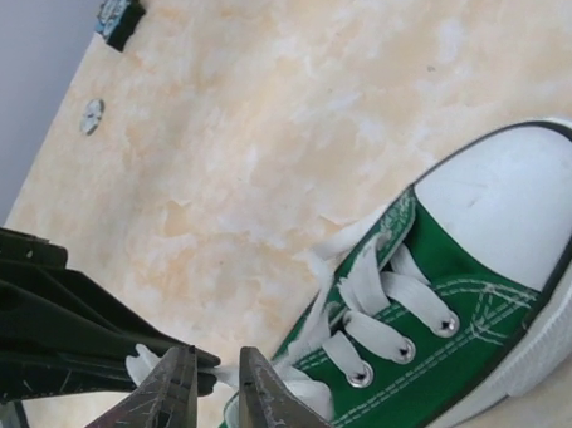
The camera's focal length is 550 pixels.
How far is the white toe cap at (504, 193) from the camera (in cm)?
18.8
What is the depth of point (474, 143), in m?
0.21
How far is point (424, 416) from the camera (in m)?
0.20
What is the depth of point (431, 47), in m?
0.28
